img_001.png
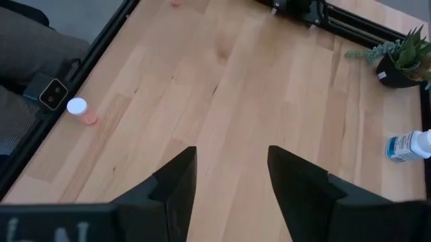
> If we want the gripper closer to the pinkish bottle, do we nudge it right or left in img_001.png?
Left
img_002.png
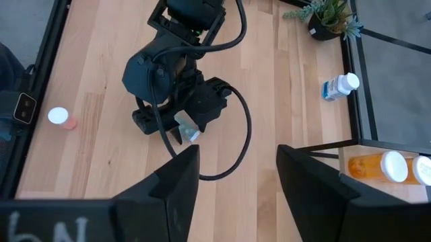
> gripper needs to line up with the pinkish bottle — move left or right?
Left
